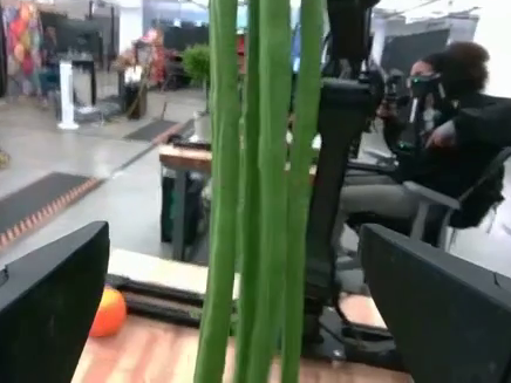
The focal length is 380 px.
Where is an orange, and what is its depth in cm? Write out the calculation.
Pixel: (110, 310)
Opposite edges: (103, 336), (118, 292)
Size in pixels = sqrt((118 - 103)^2 + (336 - 292)^2) = 46 px
Actual size: about 7.0 cm
Depth = focal length * actual size / size in pixels = 380 * 7.0 / 46 = 57.8 cm
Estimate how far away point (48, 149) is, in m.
4.374
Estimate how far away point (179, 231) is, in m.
1.933
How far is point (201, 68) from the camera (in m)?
1.767
